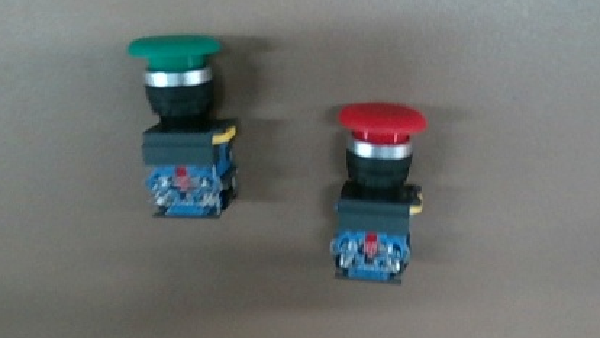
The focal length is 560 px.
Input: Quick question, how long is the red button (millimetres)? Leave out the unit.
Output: 36
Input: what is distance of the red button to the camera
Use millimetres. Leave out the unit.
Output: 235
